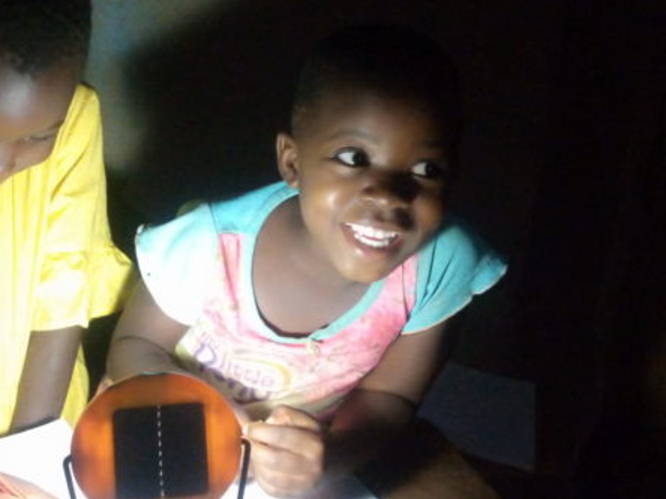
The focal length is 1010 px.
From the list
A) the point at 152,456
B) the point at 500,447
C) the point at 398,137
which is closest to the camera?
the point at 152,456

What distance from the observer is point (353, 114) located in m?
1.01

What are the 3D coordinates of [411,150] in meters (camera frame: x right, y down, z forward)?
(0.08, -0.10, 1.01)

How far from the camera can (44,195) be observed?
1.12m

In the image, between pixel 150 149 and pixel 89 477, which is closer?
pixel 89 477

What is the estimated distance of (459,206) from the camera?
1.71 m

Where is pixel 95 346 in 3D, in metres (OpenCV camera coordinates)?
(-0.34, 0.14, 1.44)

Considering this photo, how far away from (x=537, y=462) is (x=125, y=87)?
37.8 inches

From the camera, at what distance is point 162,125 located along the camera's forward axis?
5.00 feet

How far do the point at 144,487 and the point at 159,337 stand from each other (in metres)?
0.37

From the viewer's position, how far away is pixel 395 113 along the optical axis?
3.28 feet

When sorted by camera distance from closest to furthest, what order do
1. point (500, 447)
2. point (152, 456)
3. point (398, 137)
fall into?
point (152, 456)
point (398, 137)
point (500, 447)

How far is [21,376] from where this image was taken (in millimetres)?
1155

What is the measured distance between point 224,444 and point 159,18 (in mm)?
826

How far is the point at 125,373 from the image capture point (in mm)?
1114

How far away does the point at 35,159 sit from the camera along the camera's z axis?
3.21 feet

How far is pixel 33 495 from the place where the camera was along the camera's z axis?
89 centimetres

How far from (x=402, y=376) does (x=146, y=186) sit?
0.58m

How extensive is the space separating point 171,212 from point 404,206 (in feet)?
2.15

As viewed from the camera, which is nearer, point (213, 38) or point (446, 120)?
point (446, 120)

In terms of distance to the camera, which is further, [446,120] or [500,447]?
[500,447]

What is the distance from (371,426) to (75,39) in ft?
1.70

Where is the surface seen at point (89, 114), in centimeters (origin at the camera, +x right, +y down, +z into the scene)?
(-28, -15, 112)
